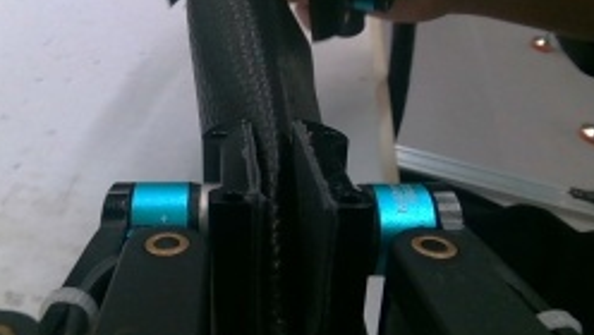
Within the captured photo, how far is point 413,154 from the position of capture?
62.05 inches

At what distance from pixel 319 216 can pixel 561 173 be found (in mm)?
1722

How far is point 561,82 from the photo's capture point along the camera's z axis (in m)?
2.115

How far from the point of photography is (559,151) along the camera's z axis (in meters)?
1.724

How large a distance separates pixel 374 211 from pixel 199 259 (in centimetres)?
3.1

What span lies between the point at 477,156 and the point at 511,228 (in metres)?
1.290

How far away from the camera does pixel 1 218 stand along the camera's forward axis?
23.2 centimetres

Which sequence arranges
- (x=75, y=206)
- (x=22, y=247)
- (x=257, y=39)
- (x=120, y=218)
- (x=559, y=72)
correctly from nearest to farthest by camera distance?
1. (x=120, y=218)
2. (x=257, y=39)
3. (x=22, y=247)
4. (x=75, y=206)
5. (x=559, y=72)

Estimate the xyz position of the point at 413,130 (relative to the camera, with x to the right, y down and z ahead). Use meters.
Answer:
(0.351, -0.116, 1.673)

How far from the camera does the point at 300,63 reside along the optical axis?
7.23 inches

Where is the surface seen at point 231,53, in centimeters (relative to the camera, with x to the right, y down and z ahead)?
(-2.0, -3.4, 15.1)

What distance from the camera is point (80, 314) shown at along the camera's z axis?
0.066 meters

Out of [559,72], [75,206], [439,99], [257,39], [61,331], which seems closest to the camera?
[61,331]

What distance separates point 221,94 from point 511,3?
27.2cm

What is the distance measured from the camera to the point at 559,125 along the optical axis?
1856 mm

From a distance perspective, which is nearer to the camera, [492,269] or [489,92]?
[492,269]

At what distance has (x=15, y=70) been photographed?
326 mm

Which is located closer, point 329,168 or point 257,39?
point 329,168

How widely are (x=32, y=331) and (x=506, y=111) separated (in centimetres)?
196.3

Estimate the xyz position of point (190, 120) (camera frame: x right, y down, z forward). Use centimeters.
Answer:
(-6.7, -2.9, 32.0)

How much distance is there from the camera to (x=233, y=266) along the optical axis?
84 millimetres

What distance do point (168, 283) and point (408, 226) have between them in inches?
1.63
